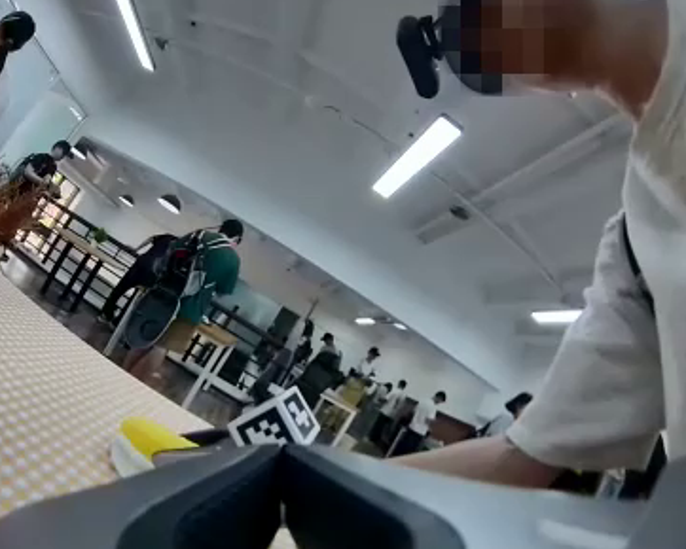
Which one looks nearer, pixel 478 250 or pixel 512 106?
pixel 512 106

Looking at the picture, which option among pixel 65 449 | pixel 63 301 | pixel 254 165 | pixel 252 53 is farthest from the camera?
pixel 254 165

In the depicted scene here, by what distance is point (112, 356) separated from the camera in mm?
1973

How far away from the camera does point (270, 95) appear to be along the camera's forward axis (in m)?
3.533

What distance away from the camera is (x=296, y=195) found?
4.041m

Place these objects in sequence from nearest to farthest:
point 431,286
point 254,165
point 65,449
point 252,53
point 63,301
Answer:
point 65,449 → point 63,301 → point 252,53 → point 254,165 → point 431,286

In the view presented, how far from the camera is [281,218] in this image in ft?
12.888

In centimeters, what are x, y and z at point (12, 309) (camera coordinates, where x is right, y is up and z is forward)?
(-67.8, -5.9, 34.6)

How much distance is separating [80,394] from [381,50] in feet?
10.957

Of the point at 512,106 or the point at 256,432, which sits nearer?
the point at 256,432

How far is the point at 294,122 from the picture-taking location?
3.838 metres

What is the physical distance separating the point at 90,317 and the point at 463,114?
15.200 feet

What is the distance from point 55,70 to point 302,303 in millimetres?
5300

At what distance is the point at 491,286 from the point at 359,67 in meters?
3.795

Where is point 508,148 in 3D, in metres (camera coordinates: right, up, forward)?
(1.704, 1.265, 2.734)

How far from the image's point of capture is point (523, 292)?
4.184m

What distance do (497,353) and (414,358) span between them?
1460mm

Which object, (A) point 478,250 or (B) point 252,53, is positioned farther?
(A) point 478,250

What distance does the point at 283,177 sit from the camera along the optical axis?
401.5 cm

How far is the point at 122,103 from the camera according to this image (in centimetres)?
337.6

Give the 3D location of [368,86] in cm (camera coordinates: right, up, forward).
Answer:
(35.2, 205.0, 291.7)

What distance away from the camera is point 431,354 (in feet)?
16.932

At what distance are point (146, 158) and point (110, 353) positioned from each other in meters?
2.991
